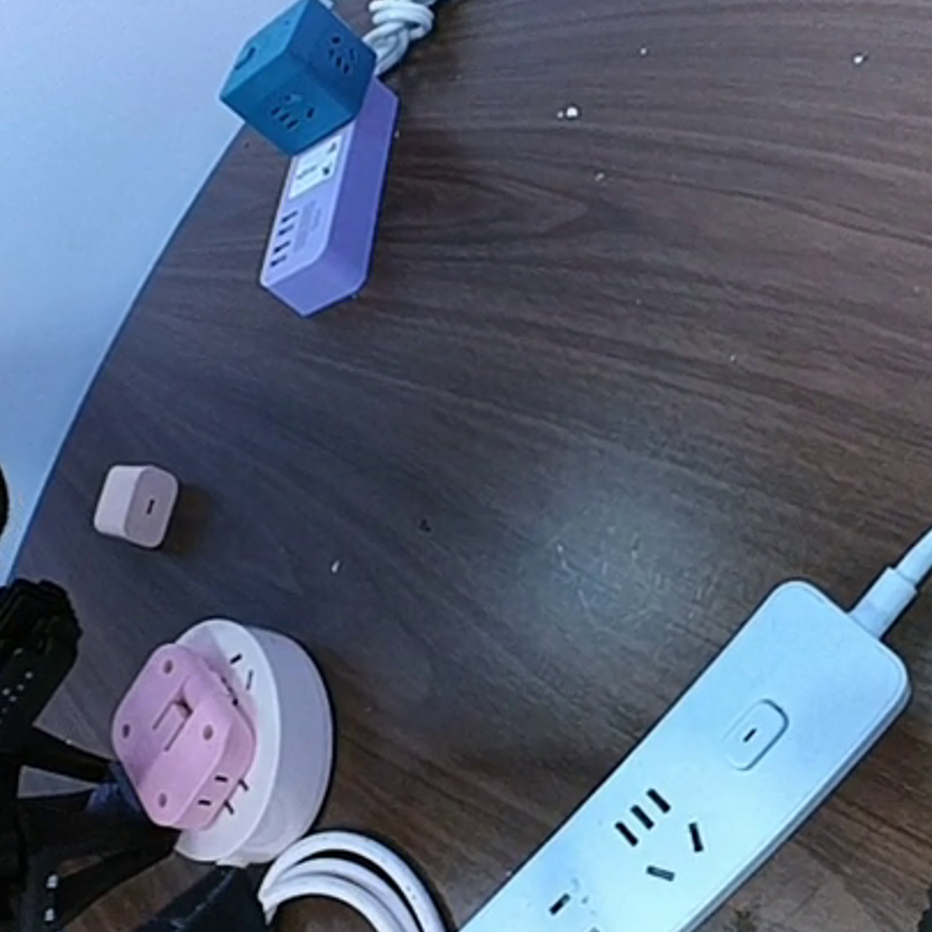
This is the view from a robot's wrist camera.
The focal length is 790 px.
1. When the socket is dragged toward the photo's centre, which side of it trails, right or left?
left
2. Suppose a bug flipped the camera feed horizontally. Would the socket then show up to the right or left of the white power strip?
right
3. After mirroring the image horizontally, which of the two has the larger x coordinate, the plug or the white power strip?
the plug
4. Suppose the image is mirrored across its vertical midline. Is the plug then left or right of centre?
right
